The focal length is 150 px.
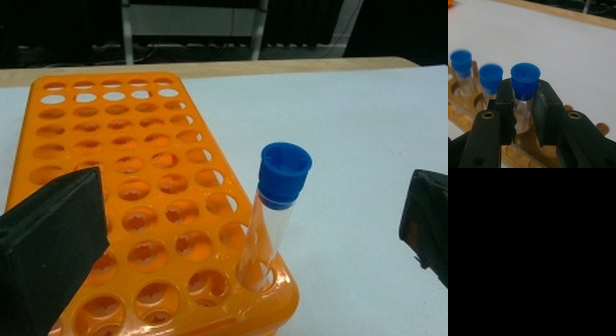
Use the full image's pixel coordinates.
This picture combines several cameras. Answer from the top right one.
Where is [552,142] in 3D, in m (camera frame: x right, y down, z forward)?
(0.010, 0.031, 0.082)

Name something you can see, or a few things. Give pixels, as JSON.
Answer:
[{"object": "blue-capped tube", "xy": [525, 92]}]

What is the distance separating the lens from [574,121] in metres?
0.070

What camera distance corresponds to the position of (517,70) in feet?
0.267

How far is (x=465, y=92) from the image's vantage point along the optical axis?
129mm

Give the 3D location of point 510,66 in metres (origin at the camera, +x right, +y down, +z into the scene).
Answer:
(-0.042, -0.032, 0.281)

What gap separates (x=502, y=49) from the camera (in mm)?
314

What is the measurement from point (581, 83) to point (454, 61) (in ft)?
0.694

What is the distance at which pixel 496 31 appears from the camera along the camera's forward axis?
1.182 feet

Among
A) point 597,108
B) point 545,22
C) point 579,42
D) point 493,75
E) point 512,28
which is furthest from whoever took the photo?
point 545,22

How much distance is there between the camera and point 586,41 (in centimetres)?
34.8

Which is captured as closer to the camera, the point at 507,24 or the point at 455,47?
the point at 455,47

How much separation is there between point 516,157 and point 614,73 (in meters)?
0.224

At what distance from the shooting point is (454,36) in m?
0.339

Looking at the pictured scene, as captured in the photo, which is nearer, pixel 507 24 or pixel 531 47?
pixel 531 47

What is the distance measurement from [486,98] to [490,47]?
0.815ft

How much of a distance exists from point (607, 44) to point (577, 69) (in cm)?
11.0

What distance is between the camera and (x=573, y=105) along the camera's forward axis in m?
0.235
